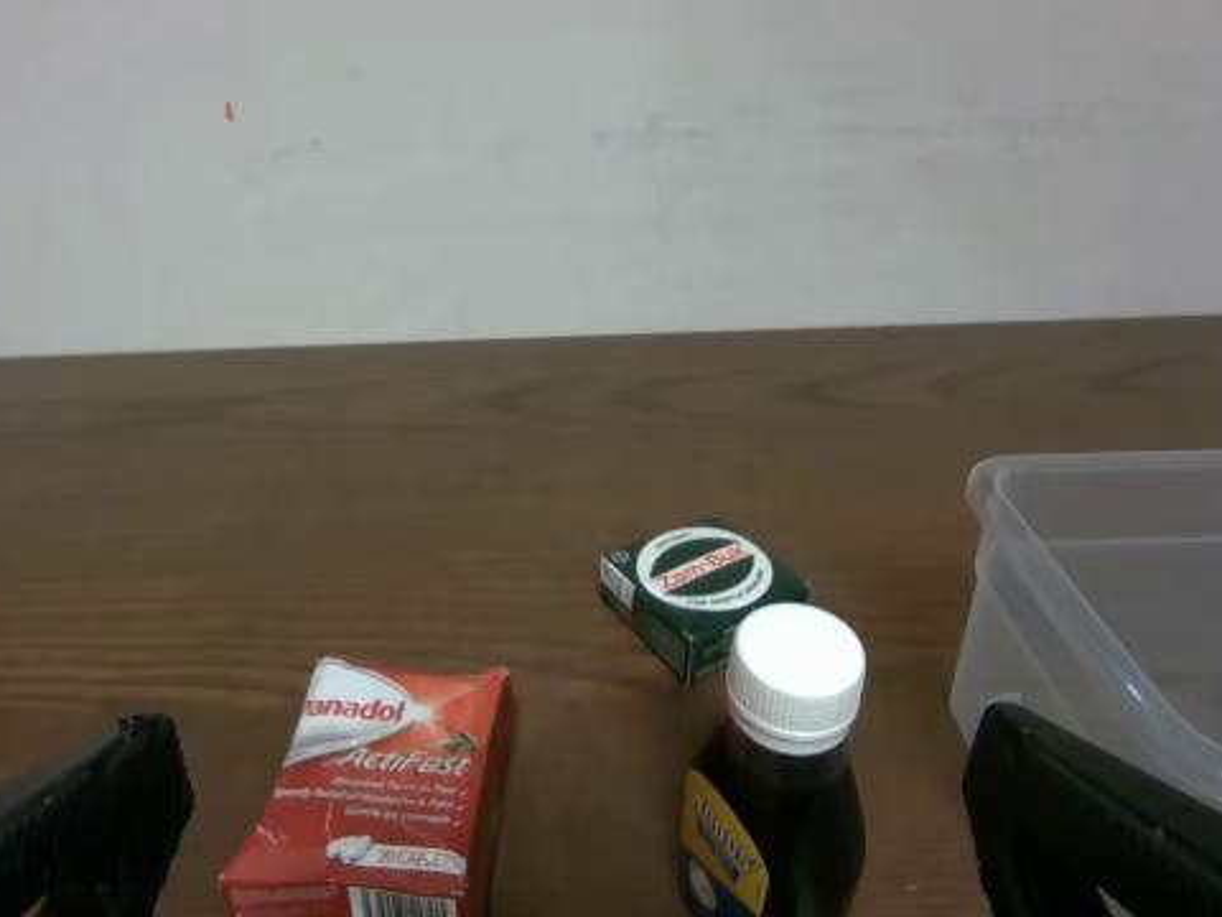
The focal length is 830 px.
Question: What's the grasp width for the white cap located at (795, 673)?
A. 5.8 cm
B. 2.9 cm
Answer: B

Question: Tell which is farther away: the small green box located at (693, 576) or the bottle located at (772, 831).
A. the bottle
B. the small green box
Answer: B

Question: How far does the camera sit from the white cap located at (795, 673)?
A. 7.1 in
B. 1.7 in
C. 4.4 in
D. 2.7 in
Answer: A

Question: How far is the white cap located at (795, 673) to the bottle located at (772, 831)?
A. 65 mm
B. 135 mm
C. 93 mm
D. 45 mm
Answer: D

